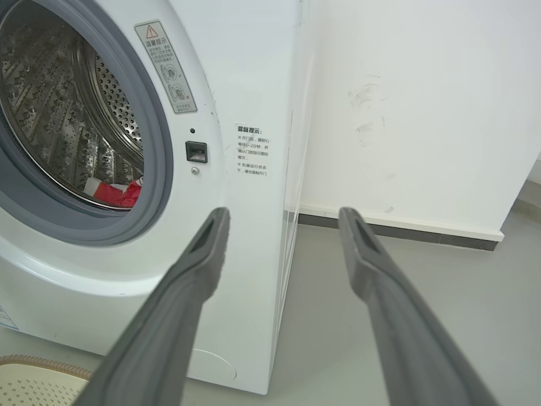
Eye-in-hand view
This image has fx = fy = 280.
How far into the scene is the surface at (382,315), counting from the camera, in inches?
=> 2.8 inches
Depth to the surface at (259,84), please. (in inches)
=> 9.1 inches
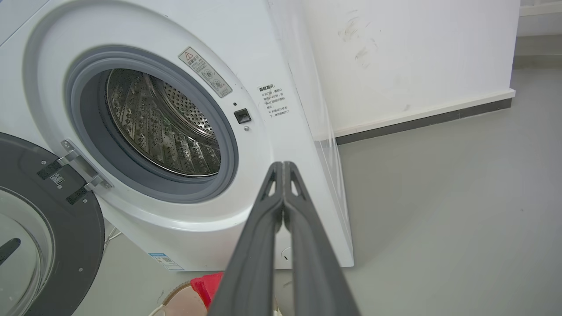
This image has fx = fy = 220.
How far into the scene is the surface at (88,28), counting from the camera, in inches?
=> 11.7 inches
Depth to the surface at (127,288), please. (in inches)
=> 30.6 inches
